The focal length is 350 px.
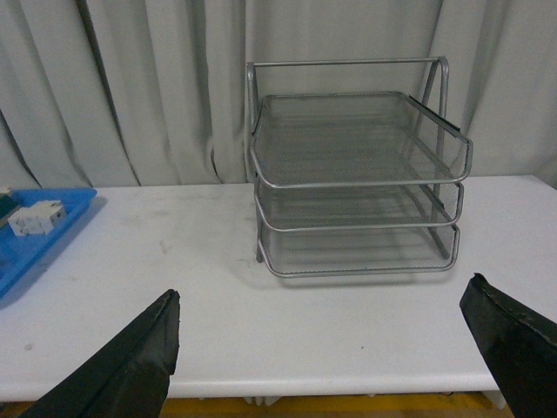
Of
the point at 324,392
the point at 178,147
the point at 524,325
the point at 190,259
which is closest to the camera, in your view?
the point at 524,325

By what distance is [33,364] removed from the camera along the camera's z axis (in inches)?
15.15

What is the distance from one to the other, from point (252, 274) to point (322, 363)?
0.553ft

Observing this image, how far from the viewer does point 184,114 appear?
0.646 m

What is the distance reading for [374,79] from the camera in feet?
2.049

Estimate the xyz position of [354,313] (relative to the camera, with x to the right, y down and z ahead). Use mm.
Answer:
(95, 126, 432)

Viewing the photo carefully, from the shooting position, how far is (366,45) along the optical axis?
0.595 m

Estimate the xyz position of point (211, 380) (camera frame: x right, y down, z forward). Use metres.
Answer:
(-0.071, 0.175, 0.361)

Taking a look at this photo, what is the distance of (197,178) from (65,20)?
0.344m

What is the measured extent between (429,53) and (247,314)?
0.531 m

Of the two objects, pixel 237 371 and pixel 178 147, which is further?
pixel 178 147

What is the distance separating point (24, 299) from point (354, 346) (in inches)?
17.42

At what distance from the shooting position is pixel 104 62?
0.598m

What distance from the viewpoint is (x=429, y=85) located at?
0.611m

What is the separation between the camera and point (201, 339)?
407 millimetres

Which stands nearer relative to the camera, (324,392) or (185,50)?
(324,392)

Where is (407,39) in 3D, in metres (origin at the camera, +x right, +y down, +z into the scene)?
(0.221, -0.298, 0.590)

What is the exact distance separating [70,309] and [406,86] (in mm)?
645

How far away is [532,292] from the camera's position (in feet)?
1.487

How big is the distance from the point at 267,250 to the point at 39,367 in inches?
12.46

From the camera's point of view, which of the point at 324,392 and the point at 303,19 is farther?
the point at 303,19

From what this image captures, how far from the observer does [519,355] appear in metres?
0.079

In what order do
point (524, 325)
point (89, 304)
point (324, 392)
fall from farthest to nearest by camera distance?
point (89, 304) → point (324, 392) → point (524, 325)
